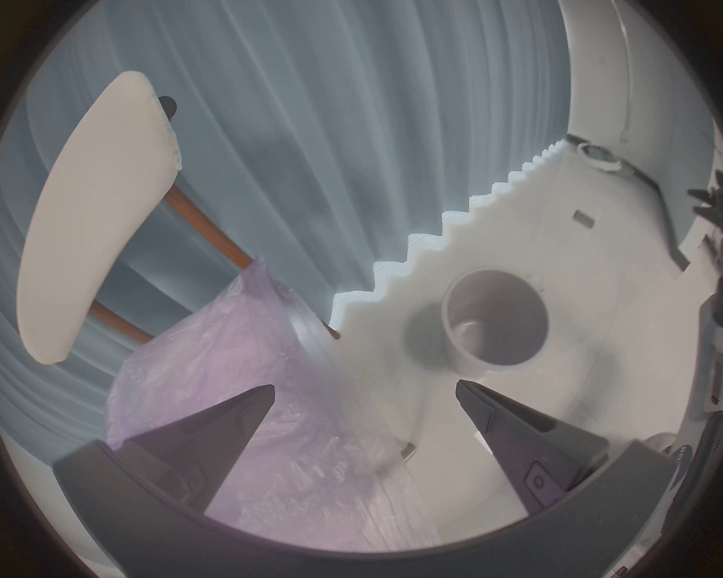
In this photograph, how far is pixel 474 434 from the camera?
1.271 ft

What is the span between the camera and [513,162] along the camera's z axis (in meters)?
0.77

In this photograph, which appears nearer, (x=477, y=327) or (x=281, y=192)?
(x=281, y=192)

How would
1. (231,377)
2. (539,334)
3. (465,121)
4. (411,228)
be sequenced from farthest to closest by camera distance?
(411,228)
(465,121)
(539,334)
(231,377)

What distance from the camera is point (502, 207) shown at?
76.9 cm

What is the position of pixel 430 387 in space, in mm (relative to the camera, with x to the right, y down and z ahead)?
(192, 273, 499)

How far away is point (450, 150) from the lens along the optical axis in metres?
0.58

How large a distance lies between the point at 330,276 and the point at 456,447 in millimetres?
628

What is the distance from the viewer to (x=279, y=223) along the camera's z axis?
459mm

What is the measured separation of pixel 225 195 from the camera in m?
0.29

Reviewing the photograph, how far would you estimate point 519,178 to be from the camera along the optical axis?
847mm

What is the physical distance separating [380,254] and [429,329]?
318 millimetres

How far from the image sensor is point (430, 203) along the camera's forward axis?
2.090ft

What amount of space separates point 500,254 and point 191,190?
905 millimetres

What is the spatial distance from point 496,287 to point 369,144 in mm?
455

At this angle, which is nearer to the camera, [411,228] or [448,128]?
[448,128]

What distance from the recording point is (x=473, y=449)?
36.6 centimetres

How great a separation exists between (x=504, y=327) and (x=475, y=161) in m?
0.69

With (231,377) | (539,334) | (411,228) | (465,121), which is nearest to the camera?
(231,377)

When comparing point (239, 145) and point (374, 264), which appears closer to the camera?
point (239, 145)

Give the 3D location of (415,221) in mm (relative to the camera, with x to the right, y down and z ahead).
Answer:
(209, -269, 724)

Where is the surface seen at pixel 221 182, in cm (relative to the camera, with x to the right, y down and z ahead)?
(-25.8, -19.8, 28.3)

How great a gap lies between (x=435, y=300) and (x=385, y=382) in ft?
1.03
